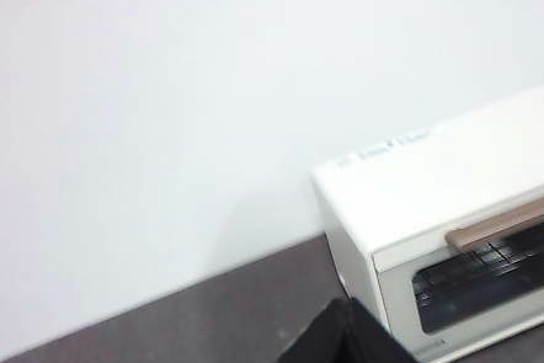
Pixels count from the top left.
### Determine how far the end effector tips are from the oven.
It's 425 mm.

